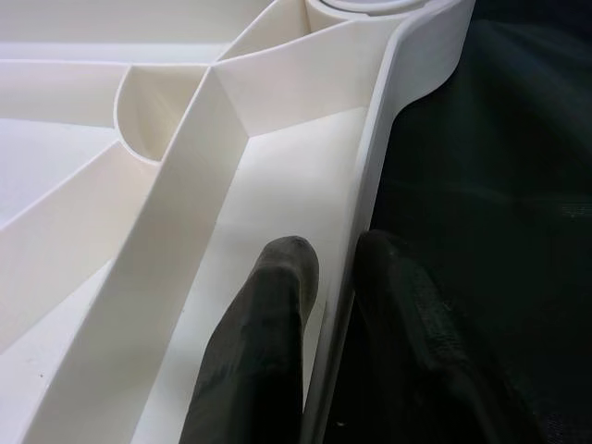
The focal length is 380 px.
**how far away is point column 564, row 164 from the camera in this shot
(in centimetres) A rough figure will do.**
Approximately 12 cm

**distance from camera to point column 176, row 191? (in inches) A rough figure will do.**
Approximately 5 in

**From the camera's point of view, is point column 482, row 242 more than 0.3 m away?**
No

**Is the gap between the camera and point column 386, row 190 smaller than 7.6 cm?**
No

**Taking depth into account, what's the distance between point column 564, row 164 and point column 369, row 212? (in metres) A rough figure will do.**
Approximately 0.06 m

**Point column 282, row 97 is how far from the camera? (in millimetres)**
Approximately 153 mm

